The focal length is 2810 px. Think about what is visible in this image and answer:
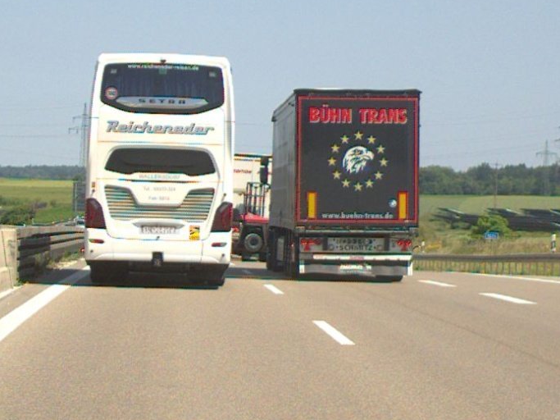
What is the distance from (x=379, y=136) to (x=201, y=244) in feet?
35.9

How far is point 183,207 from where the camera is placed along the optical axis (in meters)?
46.7

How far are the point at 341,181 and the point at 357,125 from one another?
1.17 meters

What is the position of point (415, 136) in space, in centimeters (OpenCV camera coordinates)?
(273, -147, 5687)

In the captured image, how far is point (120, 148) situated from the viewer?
4666 centimetres

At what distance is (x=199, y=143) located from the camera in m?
46.7

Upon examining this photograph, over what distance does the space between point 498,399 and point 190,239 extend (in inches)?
1021

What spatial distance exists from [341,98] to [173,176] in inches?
424

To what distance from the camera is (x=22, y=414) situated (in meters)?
19.0

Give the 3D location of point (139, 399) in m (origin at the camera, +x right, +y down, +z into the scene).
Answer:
(-1.01, 1.36, 20.29)

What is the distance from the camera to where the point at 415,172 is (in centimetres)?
5682

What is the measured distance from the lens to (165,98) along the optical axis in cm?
4662

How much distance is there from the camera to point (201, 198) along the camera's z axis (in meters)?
46.7

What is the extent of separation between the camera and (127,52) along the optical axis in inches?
1839

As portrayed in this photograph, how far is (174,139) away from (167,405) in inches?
1057

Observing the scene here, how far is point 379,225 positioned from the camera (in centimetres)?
5684

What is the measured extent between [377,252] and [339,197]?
53.2 inches

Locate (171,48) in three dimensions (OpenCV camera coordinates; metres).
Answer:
(-1.80, -2.66, 46.78)
